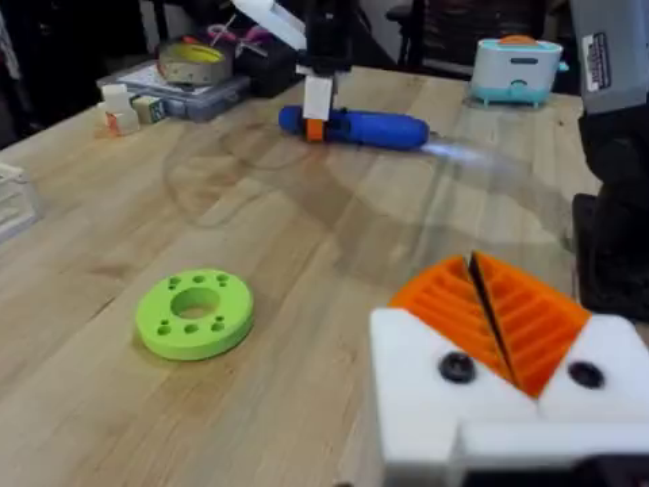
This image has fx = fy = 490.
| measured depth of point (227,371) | 36.0 cm. |
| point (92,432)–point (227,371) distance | 9.1 cm. |
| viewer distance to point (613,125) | 39.7 cm. |
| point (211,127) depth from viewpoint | 71.7 cm. |
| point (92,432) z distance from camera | 32.0 cm. |
